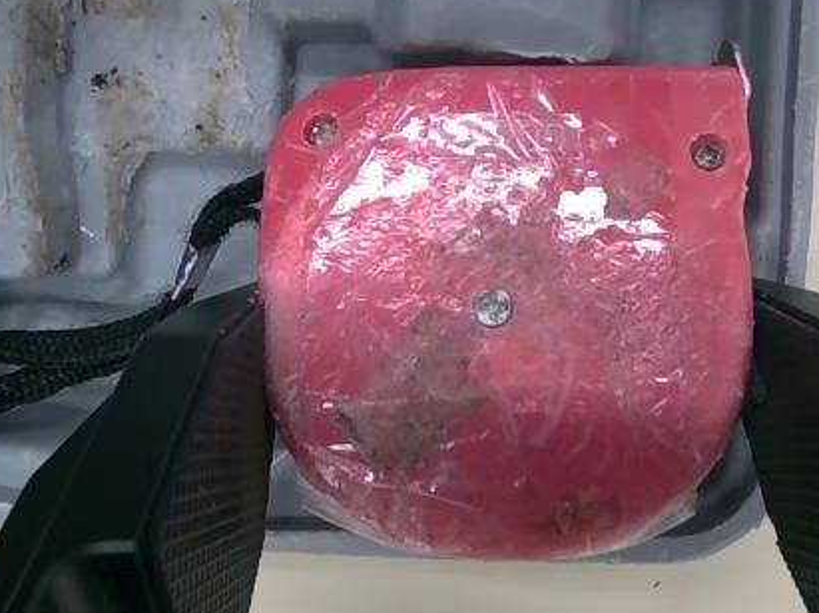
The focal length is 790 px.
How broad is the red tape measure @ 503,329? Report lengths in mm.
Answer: 54
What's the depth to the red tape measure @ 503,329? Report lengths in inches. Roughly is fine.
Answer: 3
